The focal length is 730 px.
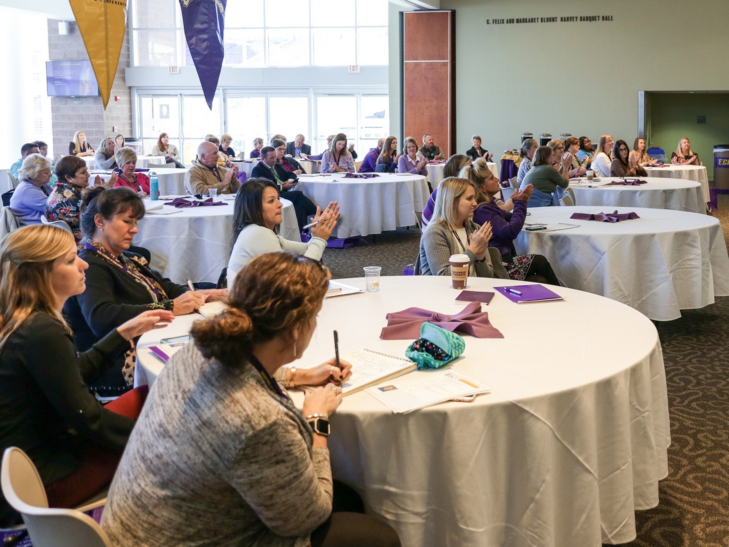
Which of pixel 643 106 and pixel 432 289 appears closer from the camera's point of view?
pixel 432 289

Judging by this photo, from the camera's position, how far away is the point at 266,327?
147cm

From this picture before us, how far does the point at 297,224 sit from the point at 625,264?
3.58m

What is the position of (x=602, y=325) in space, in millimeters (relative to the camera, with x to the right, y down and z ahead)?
(866, 190, 2674)

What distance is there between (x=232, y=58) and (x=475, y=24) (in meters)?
6.31

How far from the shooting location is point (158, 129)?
1911cm

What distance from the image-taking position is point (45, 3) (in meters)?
15.1

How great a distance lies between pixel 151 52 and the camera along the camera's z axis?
18739 mm

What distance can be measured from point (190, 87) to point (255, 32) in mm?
2182

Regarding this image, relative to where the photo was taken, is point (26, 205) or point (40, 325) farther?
point (26, 205)

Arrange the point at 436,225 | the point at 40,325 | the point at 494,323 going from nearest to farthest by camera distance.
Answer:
the point at 40,325, the point at 494,323, the point at 436,225

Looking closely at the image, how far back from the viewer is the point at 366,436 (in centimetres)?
191

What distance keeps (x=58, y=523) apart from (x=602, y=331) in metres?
1.92

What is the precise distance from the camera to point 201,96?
19006mm

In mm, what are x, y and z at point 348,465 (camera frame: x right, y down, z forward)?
(-42, 516, 1960)

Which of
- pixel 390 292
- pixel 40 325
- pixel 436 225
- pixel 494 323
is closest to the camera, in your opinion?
pixel 40 325

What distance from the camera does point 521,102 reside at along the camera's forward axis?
16409mm

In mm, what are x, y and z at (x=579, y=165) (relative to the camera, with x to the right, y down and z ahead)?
(3084, -1551, 10512)

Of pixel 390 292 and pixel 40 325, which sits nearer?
pixel 40 325

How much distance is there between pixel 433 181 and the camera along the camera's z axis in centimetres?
1262

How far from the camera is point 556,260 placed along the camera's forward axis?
16.7ft

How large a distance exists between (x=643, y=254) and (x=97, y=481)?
156 inches

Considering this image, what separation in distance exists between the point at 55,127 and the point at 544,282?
51.4 ft
